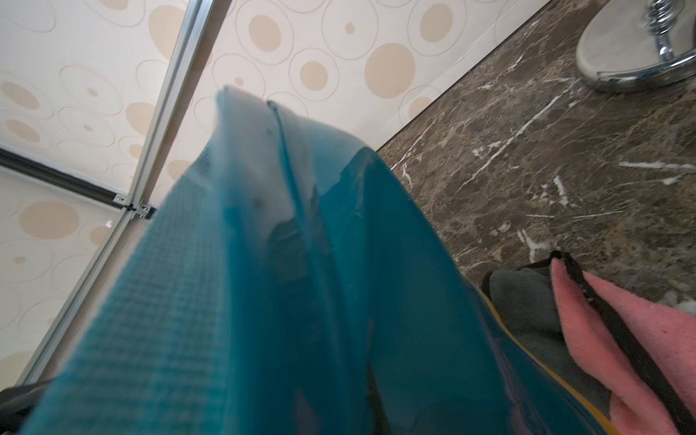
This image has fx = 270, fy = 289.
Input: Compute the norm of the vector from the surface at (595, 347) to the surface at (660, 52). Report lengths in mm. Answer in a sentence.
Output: A string stretched from the surface at (595, 347) to the surface at (660, 52) would measure 295 millimetres.
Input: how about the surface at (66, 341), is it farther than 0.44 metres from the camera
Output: yes
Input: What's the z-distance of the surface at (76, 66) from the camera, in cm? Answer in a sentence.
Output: From the lens, the surface at (76, 66) is about 52.5 centimetres away.
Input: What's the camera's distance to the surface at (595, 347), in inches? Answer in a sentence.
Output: The distance from the camera to the surface at (595, 347) is 8.4 inches.
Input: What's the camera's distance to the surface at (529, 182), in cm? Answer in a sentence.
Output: The surface at (529, 182) has a depth from the camera of 34.7 centimetres.
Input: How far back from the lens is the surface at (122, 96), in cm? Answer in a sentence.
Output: Relative to the camera, the surface at (122, 96) sits at a depth of 57.4 centimetres.
